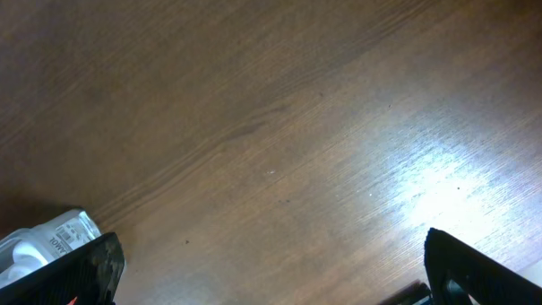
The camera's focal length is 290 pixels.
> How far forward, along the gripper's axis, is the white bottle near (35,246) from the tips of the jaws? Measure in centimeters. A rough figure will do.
about 16 cm
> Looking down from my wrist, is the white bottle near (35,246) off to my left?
yes
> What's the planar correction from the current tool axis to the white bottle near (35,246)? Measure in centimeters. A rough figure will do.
24 cm left, 15 cm down
